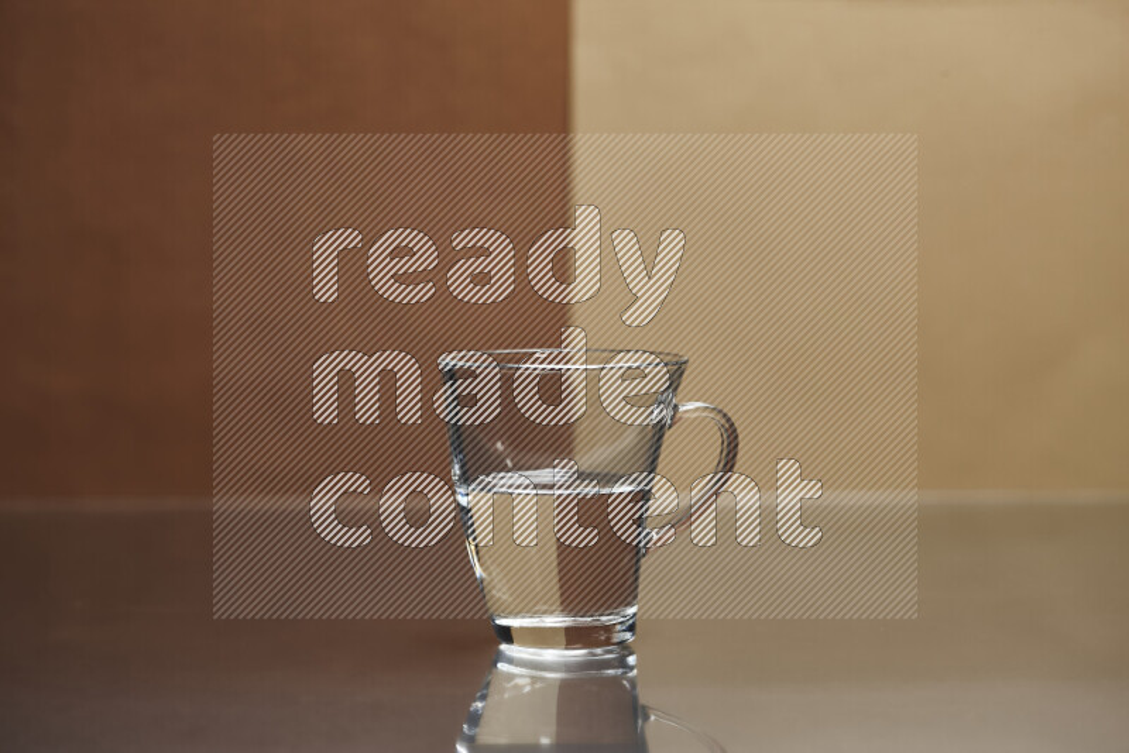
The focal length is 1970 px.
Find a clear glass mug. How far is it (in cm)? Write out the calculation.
Pixel: (563, 484)
Edge pixels: (555, 647), (572, 351)
Apparent size = sqrt((572 - 555)**2 + (647 - 351)**2) = 296 px
Real size ~ 9.8 cm
Depth = focal length * real size / apparent size = 1970 * 9.8 / 296 = 65.2 cm
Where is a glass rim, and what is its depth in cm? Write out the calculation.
Pixel: (608, 354)
Edge pixels: (439, 360), (687, 357)
Apparent size = sqrt((687 - 439)**2 + (360 - 357)**2) = 248 px
Real size ~ 8.7 cm
Depth = focal length * real size / apparent size = 1970 * 8.7 / 248 = 69.1 cm
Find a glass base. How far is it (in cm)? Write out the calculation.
Pixel: (566, 631)
Edge pixels: (494, 633), (634, 629)
Apparent size = sqrt((634 - 494)**2 + (633 - 629)**2) = 140 px
Real size ~ 4.7 cm
Depth = focal length * real size / apparent size = 1970 * 4.7 / 140 = 66.1 cm
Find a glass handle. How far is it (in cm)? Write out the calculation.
Pixel: (721, 458)
Edge pixels: (683, 528), (714, 406)
Apparent size = sqrt((714 - 683)**2 + (528 - 406)**2) = 126 px
Real size ~ 4.3 cm
Depth = focal length * real size / apparent size = 1970 * 4.3 / 126 = 67.2 cm
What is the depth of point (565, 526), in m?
0.645
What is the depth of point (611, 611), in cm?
65.6
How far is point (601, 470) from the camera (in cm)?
65.1
